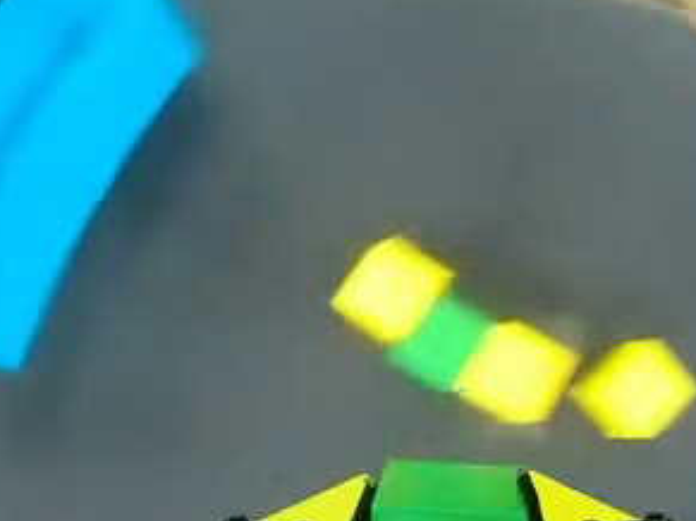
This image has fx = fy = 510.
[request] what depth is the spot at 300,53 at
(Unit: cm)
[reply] 27.6 cm
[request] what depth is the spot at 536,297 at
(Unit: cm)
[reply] 21.2 cm
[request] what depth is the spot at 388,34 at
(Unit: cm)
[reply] 26.9 cm
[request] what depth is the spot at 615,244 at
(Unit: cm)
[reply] 21.1 cm
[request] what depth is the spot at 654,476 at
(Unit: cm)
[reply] 17.7 cm
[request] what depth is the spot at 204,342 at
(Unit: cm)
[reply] 23.7 cm
